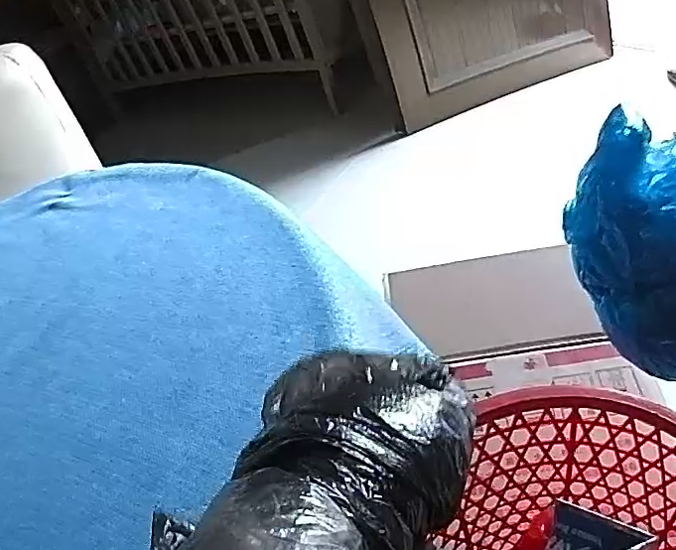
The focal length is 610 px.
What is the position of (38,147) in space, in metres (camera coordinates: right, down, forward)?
(-0.471, -0.234, 0.902)

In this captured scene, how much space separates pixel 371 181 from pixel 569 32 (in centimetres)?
98.3

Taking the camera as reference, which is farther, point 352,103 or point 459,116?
point 352,103

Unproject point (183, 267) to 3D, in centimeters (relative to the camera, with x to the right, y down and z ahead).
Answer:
(-11.2, -0.8, 44.1)

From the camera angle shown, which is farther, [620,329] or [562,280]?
[562,280]

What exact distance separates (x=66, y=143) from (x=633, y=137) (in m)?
0.99

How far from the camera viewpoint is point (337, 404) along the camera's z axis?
0.449 ft

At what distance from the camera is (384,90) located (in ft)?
6.08

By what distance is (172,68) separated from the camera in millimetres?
2306

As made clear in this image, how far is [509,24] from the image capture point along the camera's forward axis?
5.926 ft

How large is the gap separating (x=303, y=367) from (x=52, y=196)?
0.59 meters

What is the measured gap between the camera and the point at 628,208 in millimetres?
140

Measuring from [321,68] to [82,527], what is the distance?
1.87 metres

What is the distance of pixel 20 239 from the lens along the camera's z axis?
0.59m

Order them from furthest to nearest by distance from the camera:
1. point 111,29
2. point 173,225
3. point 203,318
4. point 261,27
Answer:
point 111,29 → point 261,27 → point 173,225 → point 203,318

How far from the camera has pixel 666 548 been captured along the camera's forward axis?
0.32 m

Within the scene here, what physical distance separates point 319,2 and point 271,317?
1749 mm

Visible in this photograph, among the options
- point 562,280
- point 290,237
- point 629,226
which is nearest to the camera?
point 629,226

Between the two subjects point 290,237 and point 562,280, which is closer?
point 290,237

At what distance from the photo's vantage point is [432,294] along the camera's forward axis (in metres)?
0.60

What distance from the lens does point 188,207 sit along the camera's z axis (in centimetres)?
51.1

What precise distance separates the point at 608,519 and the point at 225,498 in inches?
12.05

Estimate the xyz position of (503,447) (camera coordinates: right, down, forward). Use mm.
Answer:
(101, 98, 345)
